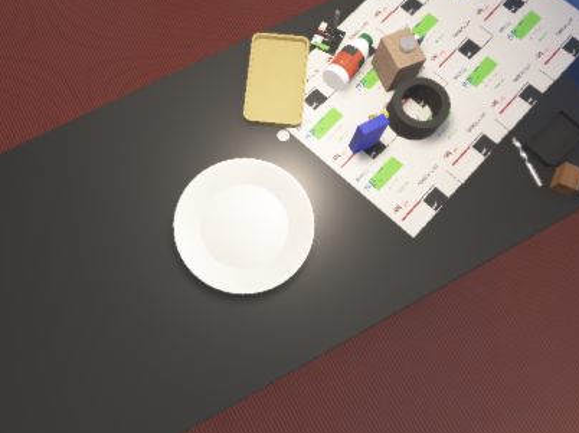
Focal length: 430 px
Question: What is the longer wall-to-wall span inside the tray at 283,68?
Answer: 188 mm.

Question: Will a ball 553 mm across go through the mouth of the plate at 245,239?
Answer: No.

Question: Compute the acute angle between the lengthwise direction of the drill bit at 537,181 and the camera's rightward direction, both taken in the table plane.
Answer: 68°.

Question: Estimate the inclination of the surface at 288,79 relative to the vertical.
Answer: 90°.

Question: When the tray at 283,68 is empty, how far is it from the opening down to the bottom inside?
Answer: 11 mm.

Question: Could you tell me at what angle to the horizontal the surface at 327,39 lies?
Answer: 1°.

